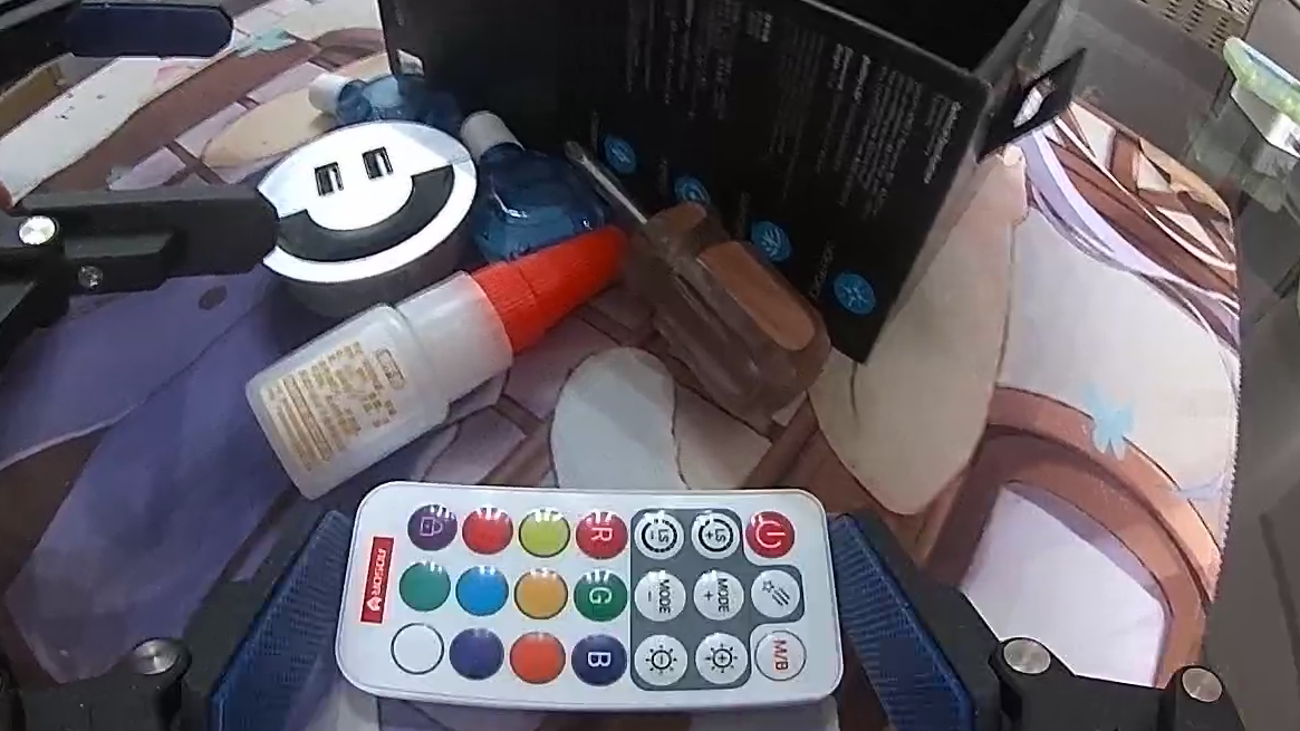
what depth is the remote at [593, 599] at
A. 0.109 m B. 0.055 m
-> A.
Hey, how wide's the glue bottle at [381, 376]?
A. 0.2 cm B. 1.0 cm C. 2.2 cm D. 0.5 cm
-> C.
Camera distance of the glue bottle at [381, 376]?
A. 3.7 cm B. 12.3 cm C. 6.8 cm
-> B.
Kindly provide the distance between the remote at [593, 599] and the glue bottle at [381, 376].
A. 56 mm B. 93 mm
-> A.
